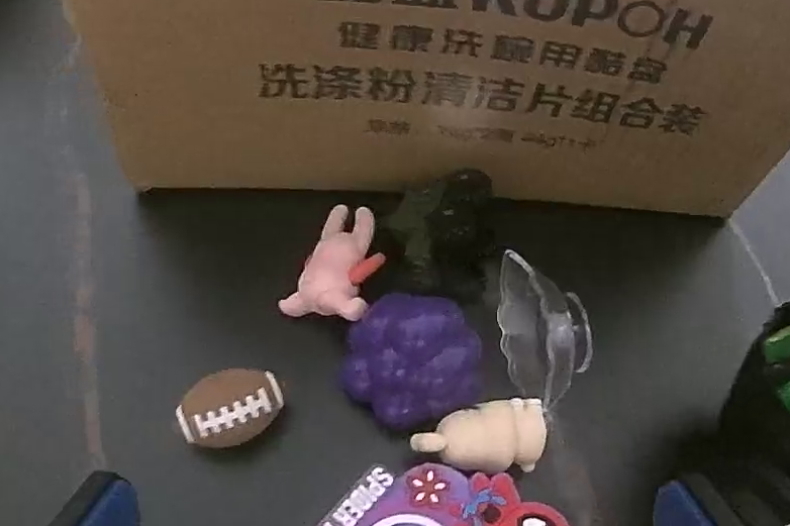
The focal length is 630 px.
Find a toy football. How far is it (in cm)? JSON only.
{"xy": [231, 411], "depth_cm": 15.7}
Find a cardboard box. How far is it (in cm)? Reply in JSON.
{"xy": [446, 2], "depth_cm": 14.2}
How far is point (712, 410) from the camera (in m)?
0.188
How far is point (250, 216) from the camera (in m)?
0.209
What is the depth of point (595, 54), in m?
0.156
